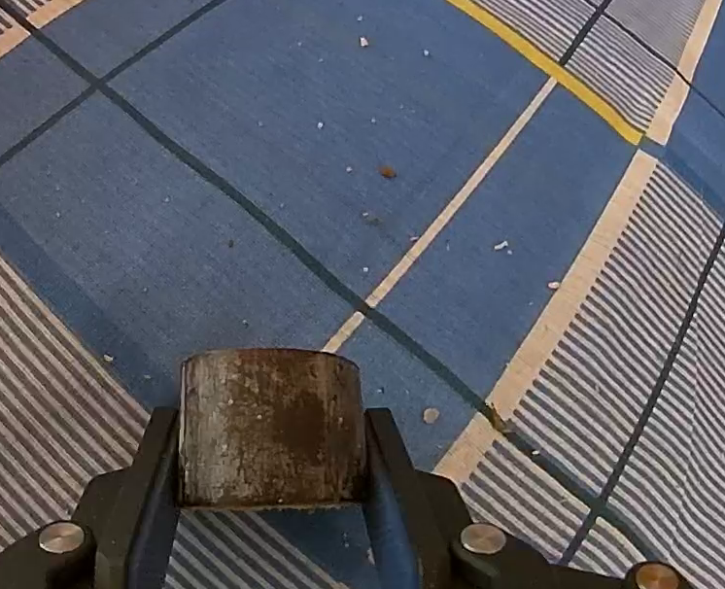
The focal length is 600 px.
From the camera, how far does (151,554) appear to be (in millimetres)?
80

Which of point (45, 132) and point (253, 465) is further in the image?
point (45, 132)

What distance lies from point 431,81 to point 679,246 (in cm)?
9.4

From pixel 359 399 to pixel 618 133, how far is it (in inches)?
5.21

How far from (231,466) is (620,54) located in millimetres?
195

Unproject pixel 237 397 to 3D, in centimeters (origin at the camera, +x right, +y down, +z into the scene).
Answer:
(-2.1, 1.8, 10.0)

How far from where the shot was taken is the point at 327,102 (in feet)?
0.530

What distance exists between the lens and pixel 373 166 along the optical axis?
157 millimetres

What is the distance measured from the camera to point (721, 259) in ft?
0.567

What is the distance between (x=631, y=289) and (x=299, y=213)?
0.317ft

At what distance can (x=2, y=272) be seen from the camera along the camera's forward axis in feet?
0.408

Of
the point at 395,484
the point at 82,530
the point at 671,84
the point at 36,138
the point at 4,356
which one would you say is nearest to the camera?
the point at 82,530

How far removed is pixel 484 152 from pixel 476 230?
2.6 centimetres

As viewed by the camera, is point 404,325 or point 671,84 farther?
point 671,84

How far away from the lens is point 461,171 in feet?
0.534

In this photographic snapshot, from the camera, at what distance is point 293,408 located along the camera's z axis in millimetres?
101

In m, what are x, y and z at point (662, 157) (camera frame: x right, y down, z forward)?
(0.103, -0.044, 0.182)

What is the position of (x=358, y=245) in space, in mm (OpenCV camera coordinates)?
(-1, -12, 148)

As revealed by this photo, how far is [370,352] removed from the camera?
5.47 inches

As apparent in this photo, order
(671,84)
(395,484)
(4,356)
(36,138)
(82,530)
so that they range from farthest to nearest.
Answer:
(671,84)
(36,138)
(4,356)
(395,484)
(82,530)

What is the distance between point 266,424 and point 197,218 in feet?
0.207

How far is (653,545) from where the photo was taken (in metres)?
0.135

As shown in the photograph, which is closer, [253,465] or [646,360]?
[253,465]
